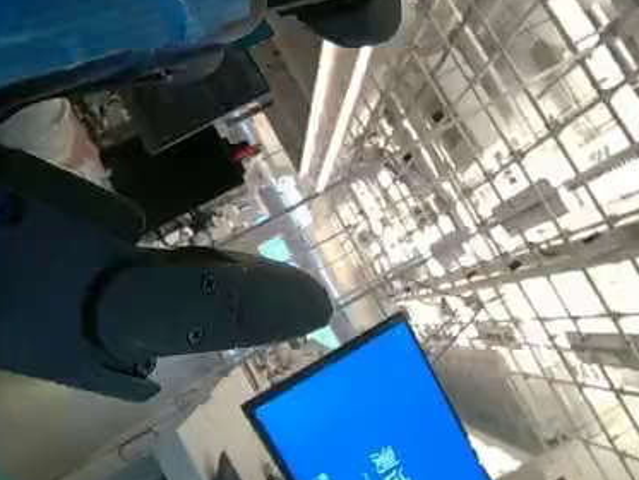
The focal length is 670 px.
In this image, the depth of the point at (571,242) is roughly 433.3 centimeters.
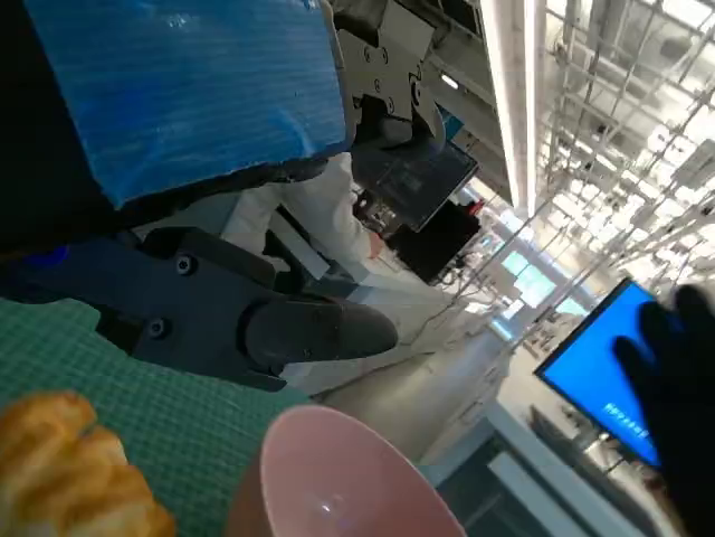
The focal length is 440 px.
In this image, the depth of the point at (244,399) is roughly 42.7 centimeters.
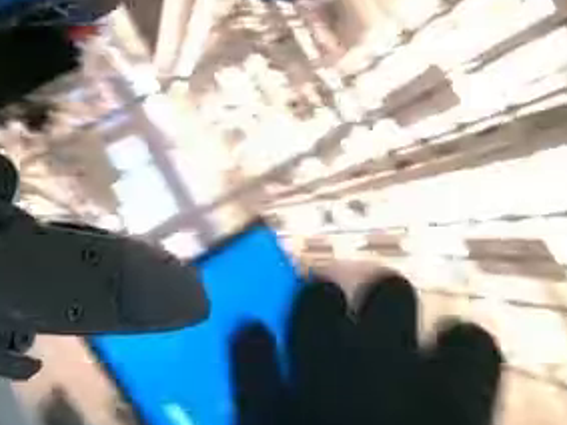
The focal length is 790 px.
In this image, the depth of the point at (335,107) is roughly 568.1 centimeters.
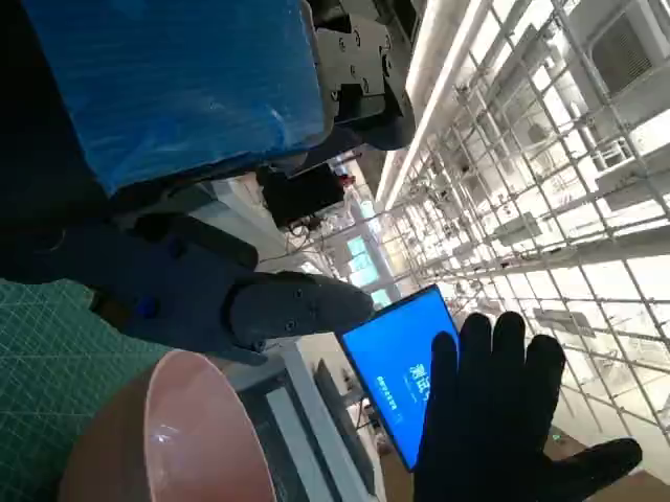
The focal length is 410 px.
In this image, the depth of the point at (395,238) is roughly 568.6 centimeters.
